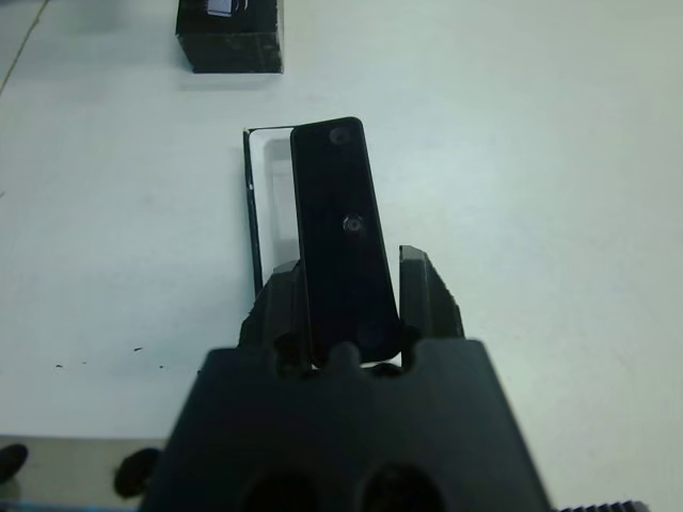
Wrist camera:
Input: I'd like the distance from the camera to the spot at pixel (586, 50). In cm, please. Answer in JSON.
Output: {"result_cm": 22.3}
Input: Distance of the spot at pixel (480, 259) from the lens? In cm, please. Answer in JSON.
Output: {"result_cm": 17.9}
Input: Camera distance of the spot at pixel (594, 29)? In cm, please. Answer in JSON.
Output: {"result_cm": 23.0}
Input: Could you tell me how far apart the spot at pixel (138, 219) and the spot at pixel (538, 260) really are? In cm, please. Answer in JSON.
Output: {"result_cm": 22.1}
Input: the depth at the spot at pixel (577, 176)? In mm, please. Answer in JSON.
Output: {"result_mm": 197}
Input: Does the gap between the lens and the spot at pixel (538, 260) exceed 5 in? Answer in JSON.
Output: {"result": true}
